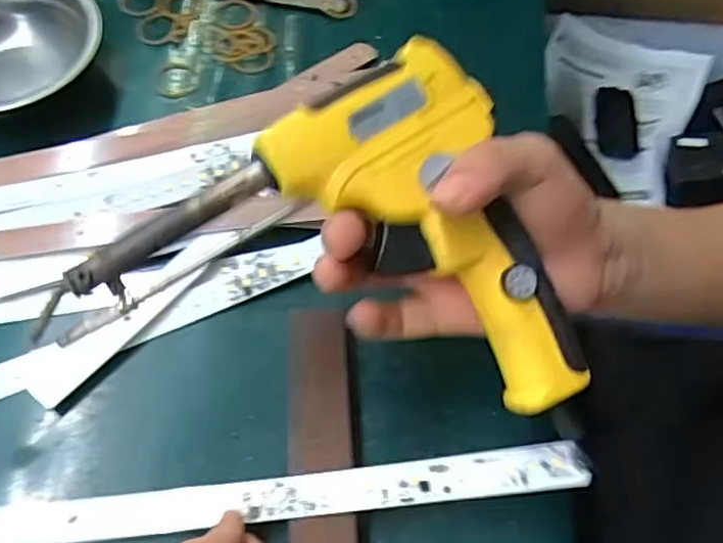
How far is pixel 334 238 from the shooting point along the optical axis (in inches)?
8.69

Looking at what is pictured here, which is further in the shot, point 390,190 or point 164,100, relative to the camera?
point 164,100

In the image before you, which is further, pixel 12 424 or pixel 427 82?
pixel 12 424

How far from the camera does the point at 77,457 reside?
285 mm

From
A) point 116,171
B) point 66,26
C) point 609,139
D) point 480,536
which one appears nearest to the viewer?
point 480,536

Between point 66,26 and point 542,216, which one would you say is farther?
point 66,26

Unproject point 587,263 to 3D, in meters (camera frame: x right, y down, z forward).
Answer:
(0.092, -0.004, 0.281)

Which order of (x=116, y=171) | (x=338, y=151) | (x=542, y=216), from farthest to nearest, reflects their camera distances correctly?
1. (x=116, y=171)
2. (x=542, y=216)
3. (x=338, y=151)

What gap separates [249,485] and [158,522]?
44mm

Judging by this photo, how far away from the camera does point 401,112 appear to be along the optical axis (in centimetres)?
24.3

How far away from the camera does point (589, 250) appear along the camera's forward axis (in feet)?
0.917

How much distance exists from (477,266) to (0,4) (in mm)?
379

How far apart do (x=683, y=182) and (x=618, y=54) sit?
27.5 centimetres

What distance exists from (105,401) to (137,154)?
0.488ft

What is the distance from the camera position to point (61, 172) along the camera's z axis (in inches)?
13.72

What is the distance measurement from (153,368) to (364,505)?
0.125 metres

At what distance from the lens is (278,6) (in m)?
0.465

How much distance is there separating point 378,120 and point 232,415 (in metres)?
0.163

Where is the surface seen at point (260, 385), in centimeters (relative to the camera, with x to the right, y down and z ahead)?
(-5.3, 5.9, 31.8)

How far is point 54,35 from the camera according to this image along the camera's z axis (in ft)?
1.348

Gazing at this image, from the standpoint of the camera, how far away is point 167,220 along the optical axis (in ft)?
0.737

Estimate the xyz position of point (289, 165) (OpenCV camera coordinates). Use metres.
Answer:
(-0.028, -0.040, 0.231)

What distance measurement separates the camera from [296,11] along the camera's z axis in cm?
46.5
